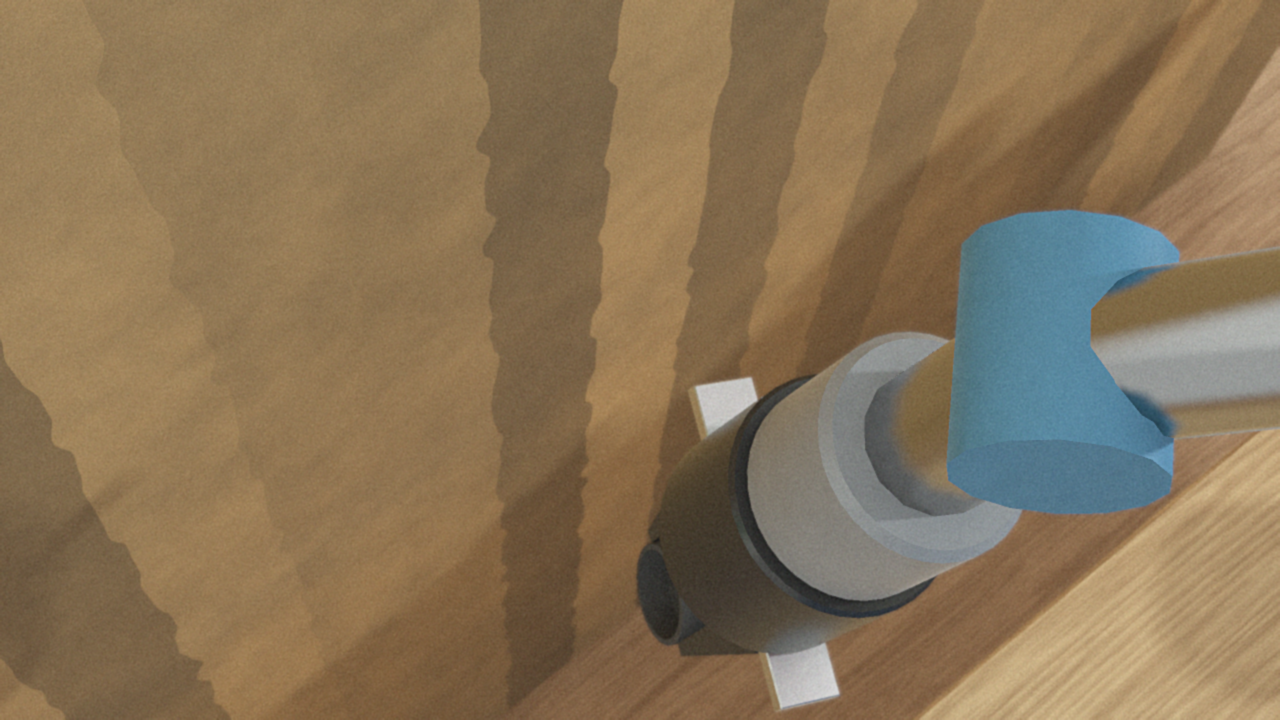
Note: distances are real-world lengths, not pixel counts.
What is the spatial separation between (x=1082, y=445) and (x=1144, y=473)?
0.076 ft

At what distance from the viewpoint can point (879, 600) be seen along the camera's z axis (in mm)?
655

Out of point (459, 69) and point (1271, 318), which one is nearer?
point (1271, 318)

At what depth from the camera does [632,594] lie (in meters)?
1.579

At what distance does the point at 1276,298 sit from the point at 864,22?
445 mm

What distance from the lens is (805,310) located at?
49.49 inches

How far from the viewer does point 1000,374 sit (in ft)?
1.743

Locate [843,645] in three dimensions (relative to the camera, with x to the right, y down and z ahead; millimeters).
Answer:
(153, 215, 1632)

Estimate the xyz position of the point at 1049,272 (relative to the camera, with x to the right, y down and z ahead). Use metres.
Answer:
(0.101, -0.022, 0.535)

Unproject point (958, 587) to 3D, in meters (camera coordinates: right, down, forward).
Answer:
(0.242, 0.173, 1.652)

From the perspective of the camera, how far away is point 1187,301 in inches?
20.27

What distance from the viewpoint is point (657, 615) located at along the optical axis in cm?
79.5

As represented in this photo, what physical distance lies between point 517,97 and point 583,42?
2.9cm

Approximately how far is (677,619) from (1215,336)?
328 millimetres

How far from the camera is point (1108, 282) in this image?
0.533 m

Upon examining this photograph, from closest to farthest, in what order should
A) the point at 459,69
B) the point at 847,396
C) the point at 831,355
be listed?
the point at 847,396 < the point at 459,69 < the point at 831,355

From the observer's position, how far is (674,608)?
79.8cm

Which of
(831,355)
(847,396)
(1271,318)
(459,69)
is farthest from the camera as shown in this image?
(831,355)

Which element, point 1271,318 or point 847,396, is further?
point 847,396

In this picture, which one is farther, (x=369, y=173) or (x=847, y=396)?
(x=369, y=173)

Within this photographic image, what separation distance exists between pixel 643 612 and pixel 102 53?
0.334 metres

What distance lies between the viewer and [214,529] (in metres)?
0.867

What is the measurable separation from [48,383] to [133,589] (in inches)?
8.34
